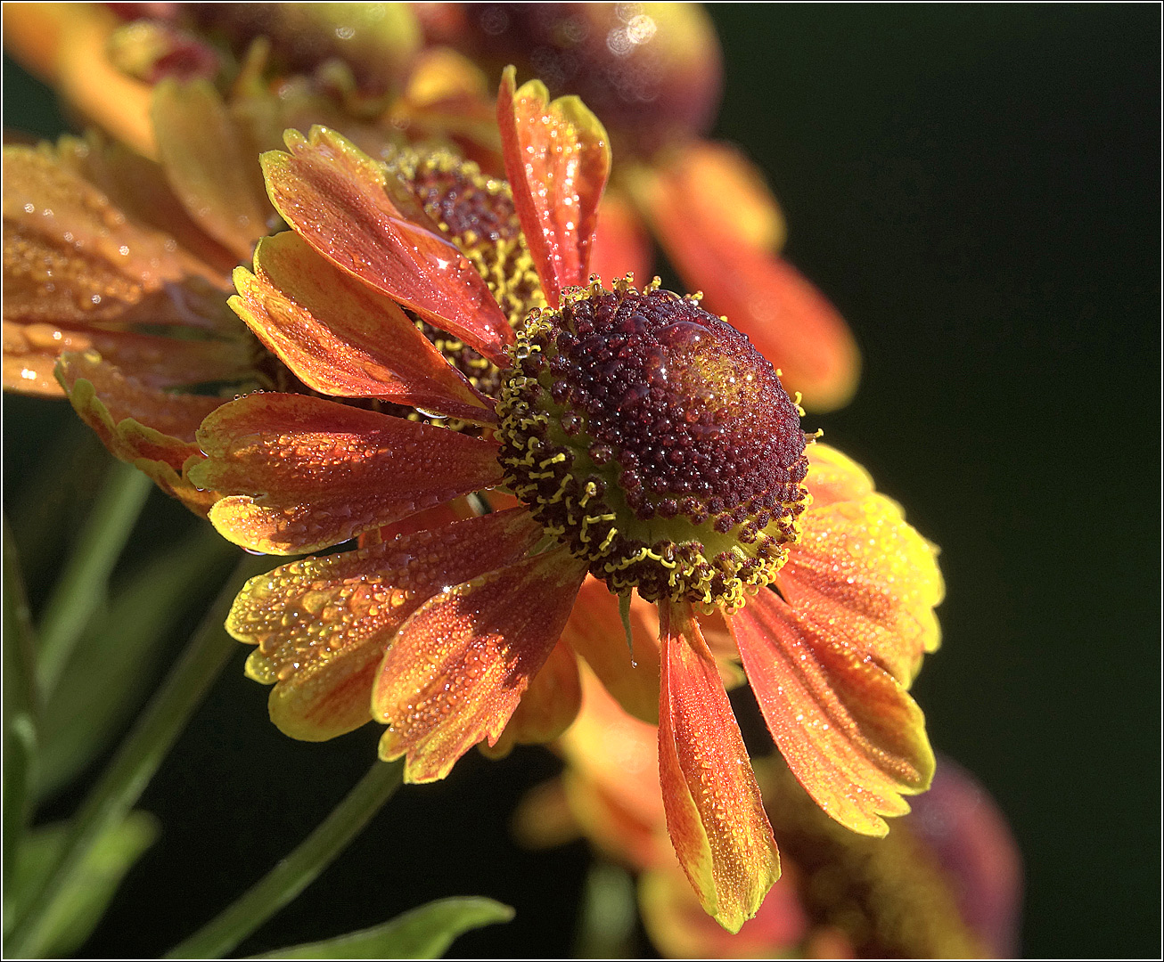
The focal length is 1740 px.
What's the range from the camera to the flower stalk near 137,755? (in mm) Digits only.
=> 100
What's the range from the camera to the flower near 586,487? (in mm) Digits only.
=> 95
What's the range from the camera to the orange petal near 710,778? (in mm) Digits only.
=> 95
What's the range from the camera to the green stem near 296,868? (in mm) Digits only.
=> 97
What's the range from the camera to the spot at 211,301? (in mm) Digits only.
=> 113
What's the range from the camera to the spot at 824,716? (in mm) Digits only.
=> 102
